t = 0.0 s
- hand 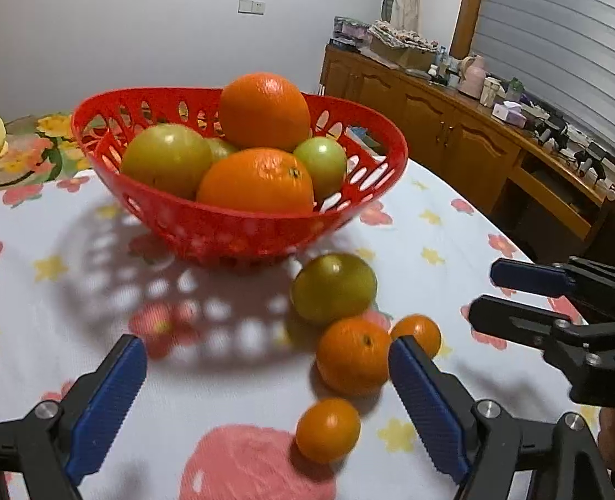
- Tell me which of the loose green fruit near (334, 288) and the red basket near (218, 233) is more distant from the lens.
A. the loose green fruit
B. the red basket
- A
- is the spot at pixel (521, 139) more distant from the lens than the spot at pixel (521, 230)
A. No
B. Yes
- A
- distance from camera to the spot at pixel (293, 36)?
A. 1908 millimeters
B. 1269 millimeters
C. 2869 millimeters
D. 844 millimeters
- A
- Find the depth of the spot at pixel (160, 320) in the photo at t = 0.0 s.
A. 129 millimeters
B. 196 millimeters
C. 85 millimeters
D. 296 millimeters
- B
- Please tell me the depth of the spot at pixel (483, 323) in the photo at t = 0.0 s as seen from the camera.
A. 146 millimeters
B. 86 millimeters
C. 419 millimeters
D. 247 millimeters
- A
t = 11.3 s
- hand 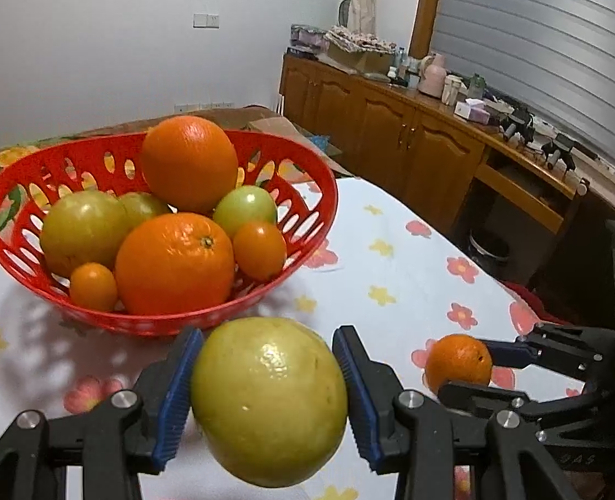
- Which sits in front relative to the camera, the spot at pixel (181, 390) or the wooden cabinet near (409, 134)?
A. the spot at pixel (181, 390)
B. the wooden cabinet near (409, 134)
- A
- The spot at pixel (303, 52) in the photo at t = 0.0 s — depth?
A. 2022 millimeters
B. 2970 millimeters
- A
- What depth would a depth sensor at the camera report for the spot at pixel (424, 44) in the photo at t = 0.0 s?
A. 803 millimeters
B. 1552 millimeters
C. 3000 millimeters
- B
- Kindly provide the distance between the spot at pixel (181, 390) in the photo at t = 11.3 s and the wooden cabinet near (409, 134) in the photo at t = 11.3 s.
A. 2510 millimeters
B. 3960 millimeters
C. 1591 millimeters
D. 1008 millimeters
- C
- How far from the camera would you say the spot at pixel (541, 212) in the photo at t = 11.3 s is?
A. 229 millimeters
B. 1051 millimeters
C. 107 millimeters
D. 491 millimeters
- B
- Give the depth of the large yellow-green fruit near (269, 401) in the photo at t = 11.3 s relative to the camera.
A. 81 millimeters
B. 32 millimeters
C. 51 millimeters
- A
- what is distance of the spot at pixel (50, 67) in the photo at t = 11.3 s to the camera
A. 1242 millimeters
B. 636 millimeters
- A
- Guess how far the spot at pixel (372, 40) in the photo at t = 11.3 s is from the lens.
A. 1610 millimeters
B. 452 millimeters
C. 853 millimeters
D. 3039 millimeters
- A
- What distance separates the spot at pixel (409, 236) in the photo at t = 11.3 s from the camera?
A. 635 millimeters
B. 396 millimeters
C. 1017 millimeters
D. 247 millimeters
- B
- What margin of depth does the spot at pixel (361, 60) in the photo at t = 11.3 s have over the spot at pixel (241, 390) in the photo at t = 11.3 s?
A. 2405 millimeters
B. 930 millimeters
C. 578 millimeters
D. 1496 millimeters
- D
